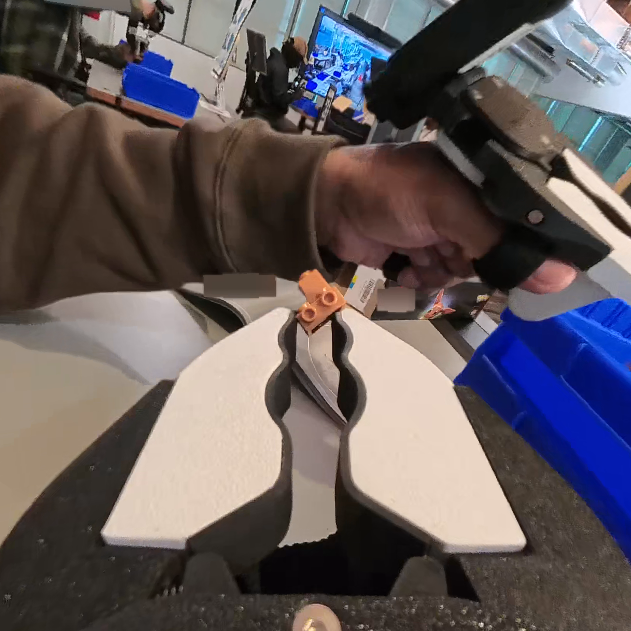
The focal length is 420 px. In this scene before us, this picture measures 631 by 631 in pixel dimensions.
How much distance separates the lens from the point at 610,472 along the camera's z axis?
0.627 feet

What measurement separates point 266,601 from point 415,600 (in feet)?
0.065

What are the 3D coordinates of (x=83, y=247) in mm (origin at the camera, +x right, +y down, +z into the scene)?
(-141, -40, 258)

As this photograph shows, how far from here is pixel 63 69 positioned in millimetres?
1899

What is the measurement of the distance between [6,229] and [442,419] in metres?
0.275

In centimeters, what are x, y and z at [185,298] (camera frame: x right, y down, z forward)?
(-13.9, -1.6, 45.0)

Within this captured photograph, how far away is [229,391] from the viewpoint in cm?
9.1

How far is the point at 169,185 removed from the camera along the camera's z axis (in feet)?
0.811

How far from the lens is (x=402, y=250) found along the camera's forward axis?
0.881 ft

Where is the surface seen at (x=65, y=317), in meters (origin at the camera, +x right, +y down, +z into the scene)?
(-0.211, 0.003, 0.353)

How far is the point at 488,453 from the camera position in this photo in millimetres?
77

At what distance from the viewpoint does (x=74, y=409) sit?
0.280 m

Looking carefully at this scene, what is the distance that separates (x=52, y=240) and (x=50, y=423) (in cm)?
11.5

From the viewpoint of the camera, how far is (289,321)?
0.393 ft

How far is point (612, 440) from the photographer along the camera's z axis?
0.191 metres
